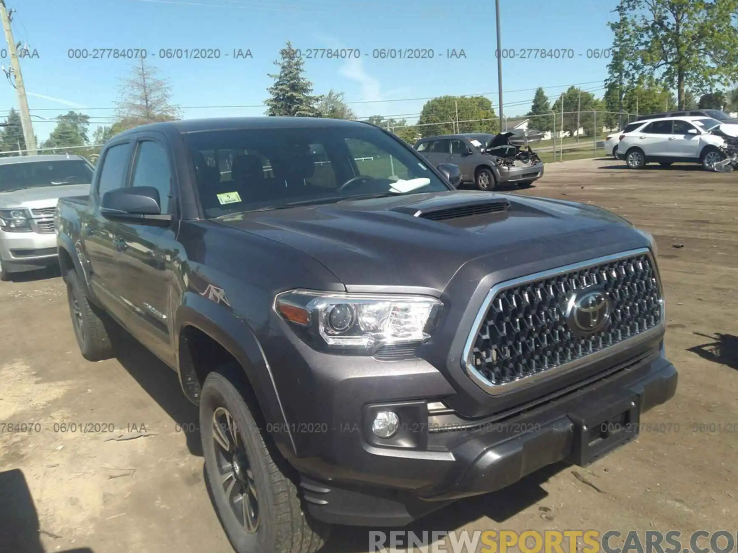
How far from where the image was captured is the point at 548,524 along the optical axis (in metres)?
2.90

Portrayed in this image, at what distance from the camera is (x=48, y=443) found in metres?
4.11

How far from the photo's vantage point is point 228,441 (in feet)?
9.19

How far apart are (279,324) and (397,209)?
3.15 feet

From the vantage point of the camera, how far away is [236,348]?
2416mm

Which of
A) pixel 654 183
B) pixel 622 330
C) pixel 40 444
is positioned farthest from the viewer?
pixel 654 183

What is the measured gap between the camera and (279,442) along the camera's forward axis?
2264mm

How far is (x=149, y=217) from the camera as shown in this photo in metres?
3.28

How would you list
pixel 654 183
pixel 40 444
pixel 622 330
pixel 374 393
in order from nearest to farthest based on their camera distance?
pixel 374 393
pixel 622 330
pixel 40 444
pixel 654 183

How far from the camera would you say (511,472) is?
84.7 inches

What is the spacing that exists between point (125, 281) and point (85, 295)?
1501 mm

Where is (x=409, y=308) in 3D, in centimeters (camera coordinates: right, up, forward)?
(14, -11, 216)

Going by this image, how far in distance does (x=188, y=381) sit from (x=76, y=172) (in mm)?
8453

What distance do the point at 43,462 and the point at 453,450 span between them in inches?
114

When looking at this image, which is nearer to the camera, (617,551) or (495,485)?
(495,485)

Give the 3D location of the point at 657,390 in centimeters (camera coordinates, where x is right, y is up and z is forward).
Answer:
(122, -48, 265)

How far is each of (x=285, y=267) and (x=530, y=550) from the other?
166cm

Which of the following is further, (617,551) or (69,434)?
(69,434)

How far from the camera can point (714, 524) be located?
280 centimetres

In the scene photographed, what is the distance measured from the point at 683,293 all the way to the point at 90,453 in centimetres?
553

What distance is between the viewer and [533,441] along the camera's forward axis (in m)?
2.20

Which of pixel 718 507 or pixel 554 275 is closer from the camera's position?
pixel 554 275

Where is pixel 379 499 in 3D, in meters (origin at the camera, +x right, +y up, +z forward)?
(0.04, -0.78, 2.22)
